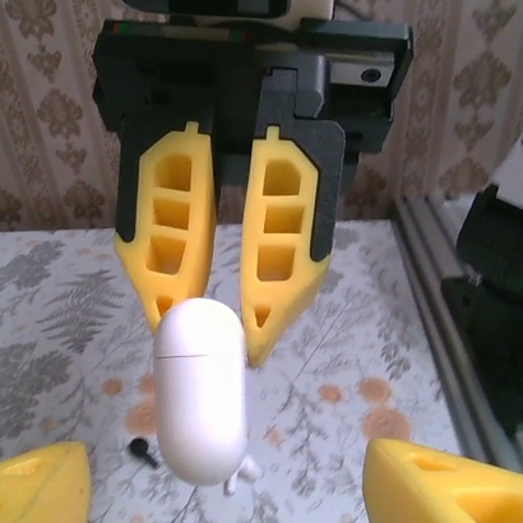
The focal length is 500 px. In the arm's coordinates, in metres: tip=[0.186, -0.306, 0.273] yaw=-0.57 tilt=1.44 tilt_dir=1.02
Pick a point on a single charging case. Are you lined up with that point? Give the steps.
Single charging case: pixel (202, 402)
Spot straight below the gripper: below the image
Offset right in the image ≈ -0.005 m
Offset up in the image ≈ 0.017 m
Image right, in the arm's axes = (cos(yaw), sin(yaw)) = (cos(-0.57), sin(-0.57)) = (0.842, -0.540)
Image up, in the arm's axes = (-sin(yaw), cos(yaw)) = (0.540, 0.842)
Move = offset right · image right + offset up · image up = -0.005 · (0.842, -0.540) + 0.017 · (0.540, 0.842) = (0.005, 0.017) m
Target = tip + move = (0.186, -0.306) + (0.005, 0.017) = (0.191, -0.289) m
Length of the move = √(0.005² + 0.017²) = 0.018 m
Lined up (within 0.02 m)? 0.018 < 0.02, so yes
